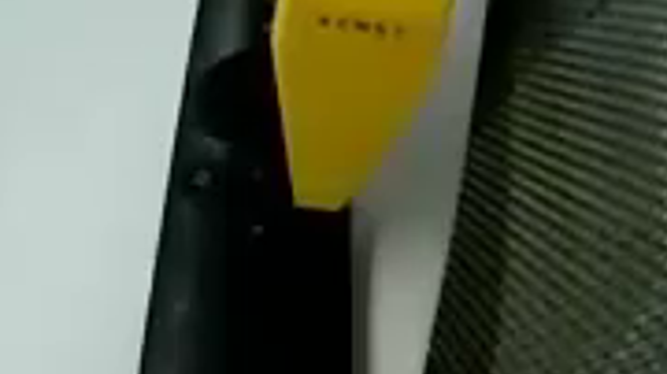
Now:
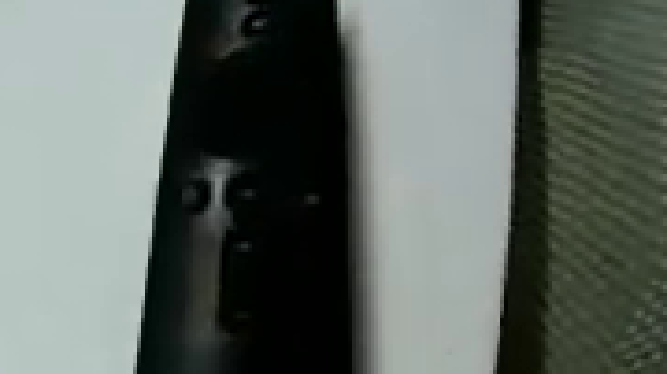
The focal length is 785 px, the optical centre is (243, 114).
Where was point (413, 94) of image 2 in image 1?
hidden
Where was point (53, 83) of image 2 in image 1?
[43, 70]
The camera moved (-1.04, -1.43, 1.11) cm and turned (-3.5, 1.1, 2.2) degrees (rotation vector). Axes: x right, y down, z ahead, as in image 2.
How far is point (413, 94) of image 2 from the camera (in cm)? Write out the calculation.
Same point in image 1: hidden, so can't triangulate
Estimated depth ≈ 18.4 cm
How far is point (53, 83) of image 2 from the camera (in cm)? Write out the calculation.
Same point in image 1: (43, 70)
Lens distortion: small
Without the rotation = (43, 70) rotated by (3.5, -1.1, -2.2) degrees = (23, 29)
Disparity in y = 29 - 83 = -54 px
Pixels from centre = 29 - 114 = -85 px
Depth = (focal length * move down - pixels from centre * move ahead) / disparity = (785 * (-1.43) - (-85) * 1.11) / (-54) = (-1122.55 - (-94.35)) / (-54) = -1028.2 / (-54) = 19.0 cm
